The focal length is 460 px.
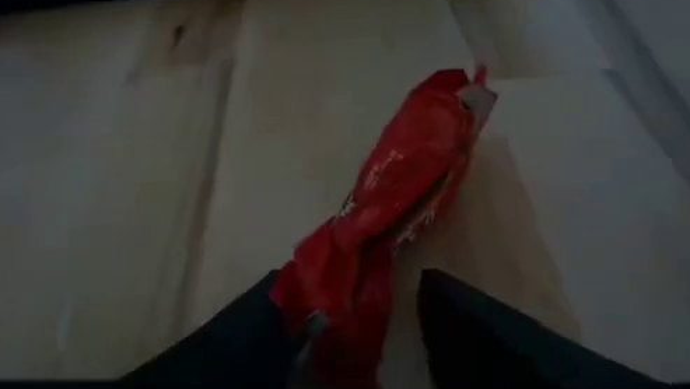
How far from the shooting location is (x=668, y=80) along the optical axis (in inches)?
6.13

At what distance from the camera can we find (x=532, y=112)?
0.151m

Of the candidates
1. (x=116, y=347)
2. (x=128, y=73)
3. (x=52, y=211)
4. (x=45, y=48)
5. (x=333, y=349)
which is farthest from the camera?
(x=45, y=48)

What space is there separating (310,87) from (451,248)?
0.084 meters

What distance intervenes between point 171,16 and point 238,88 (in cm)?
7.7

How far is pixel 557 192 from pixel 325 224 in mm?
72

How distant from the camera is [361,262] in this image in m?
0.088

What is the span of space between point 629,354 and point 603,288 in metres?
0.016

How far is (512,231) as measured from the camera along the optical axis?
122mm

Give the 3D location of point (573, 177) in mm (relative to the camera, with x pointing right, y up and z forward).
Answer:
(64, 5, 132)

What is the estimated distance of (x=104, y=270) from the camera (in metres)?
0.123

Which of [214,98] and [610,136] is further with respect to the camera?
[214,98]

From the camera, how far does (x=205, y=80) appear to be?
0.180 meters

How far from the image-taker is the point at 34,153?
6.28 inches

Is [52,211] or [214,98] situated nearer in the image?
[52,211]

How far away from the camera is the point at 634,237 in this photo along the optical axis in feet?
0.387

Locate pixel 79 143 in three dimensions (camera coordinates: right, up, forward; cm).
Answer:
(-9.7, 1.9, 16.1)
